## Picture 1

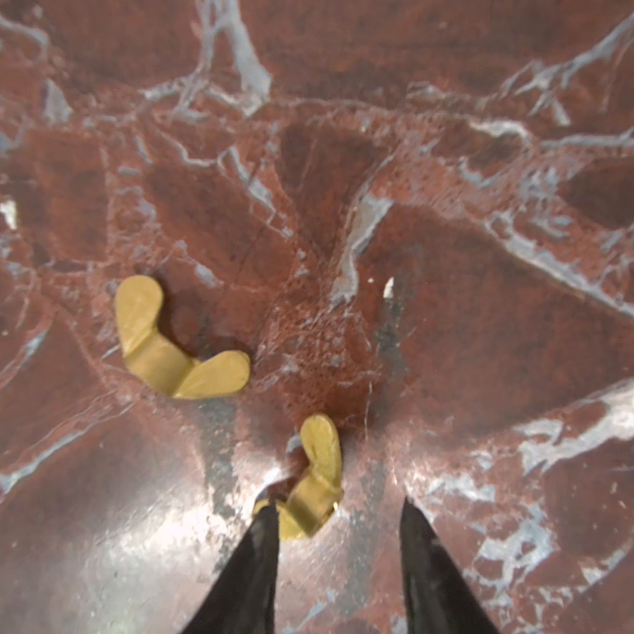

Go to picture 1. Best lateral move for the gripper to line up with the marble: right.
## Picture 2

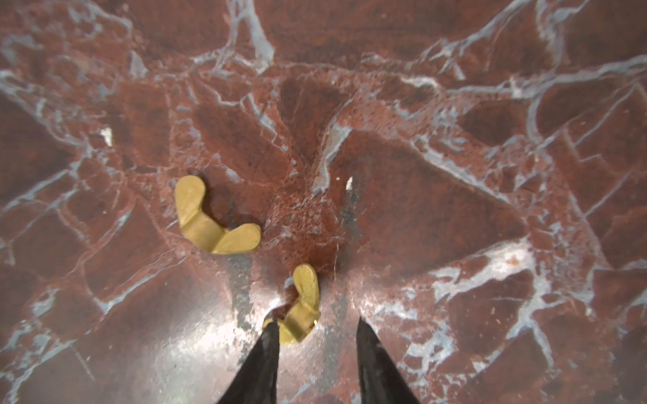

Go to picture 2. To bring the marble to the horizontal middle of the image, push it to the left.
